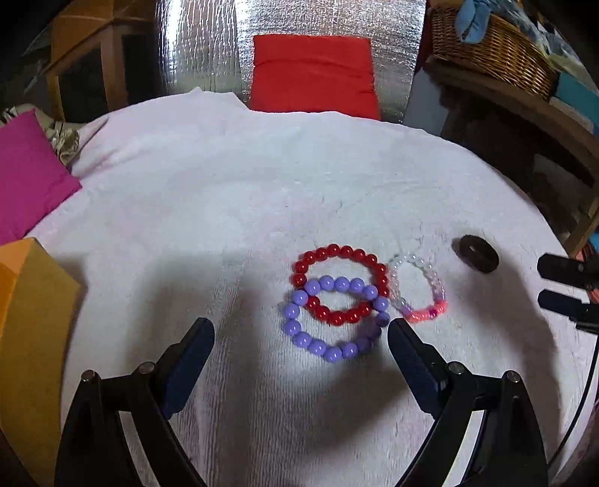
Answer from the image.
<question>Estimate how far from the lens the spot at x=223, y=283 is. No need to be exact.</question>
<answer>Close to 15 centimeters.</answer>
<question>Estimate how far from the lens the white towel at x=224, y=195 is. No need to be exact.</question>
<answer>Close to 21 centimeters.</answer>
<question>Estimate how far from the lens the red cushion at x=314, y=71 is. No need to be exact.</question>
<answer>Close to 53 centimeters.</answer>
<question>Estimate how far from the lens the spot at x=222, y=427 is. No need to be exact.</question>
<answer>Close to 9 centimeters.</answer>
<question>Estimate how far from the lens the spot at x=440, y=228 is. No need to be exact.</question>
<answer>Close to 19 centimeters.</answer>
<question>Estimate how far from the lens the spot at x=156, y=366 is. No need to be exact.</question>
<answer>Close to 7 centimeters.</answer>
